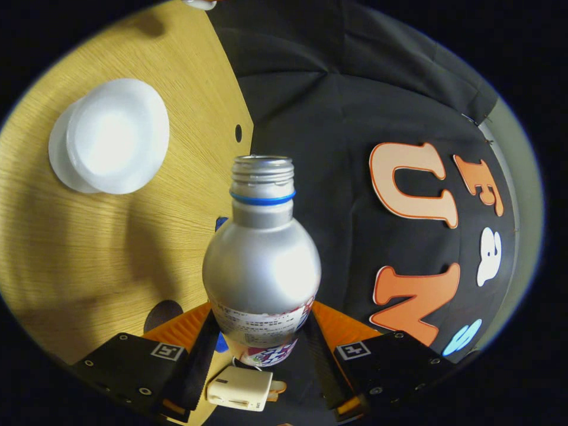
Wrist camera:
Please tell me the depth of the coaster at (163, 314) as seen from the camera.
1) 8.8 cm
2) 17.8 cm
2) 17.8 cm
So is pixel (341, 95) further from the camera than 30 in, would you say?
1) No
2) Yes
1) No
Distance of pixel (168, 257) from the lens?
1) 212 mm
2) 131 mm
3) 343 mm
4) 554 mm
1) 212 mm
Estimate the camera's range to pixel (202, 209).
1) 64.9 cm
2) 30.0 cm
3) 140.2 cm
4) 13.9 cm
2) 30.0 cm
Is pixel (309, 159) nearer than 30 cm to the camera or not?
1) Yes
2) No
2) No
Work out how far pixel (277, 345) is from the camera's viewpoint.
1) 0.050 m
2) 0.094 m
2) 0.094 m
